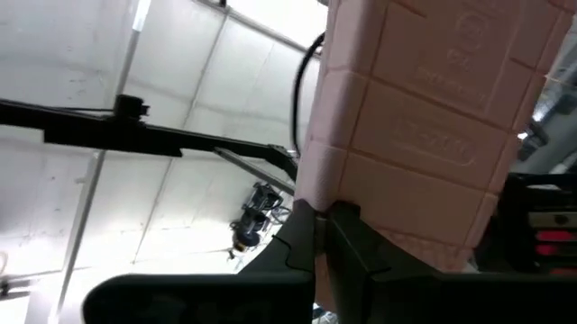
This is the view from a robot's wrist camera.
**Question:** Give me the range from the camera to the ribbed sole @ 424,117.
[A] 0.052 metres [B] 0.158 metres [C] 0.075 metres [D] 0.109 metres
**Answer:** D

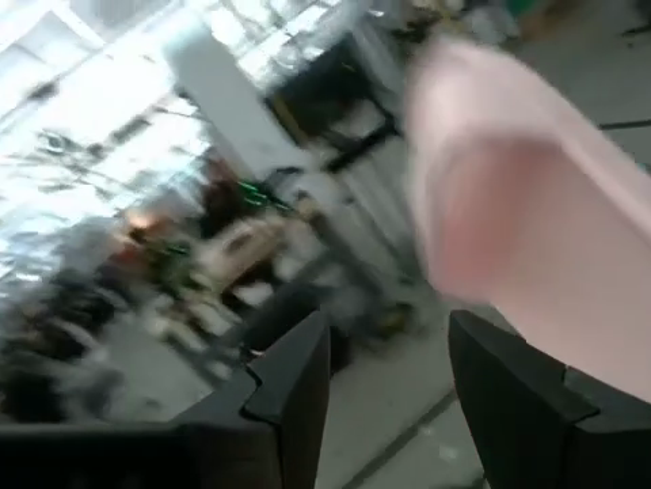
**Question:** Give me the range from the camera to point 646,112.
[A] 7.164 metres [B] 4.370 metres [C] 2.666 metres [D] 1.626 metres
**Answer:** C

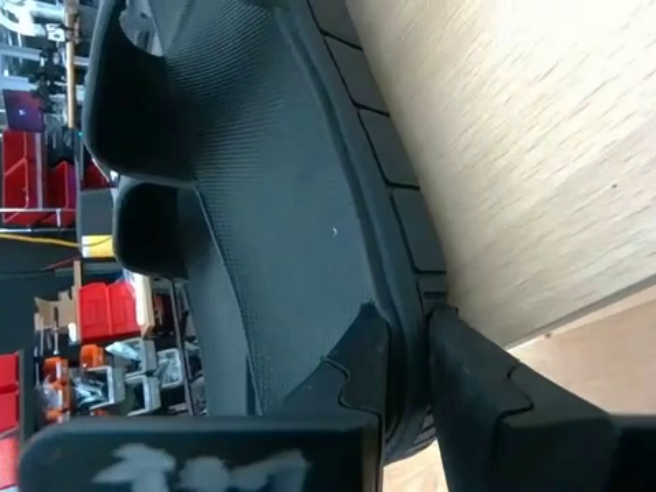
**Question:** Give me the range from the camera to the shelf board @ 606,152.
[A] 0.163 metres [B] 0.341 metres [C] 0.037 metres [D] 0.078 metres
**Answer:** D

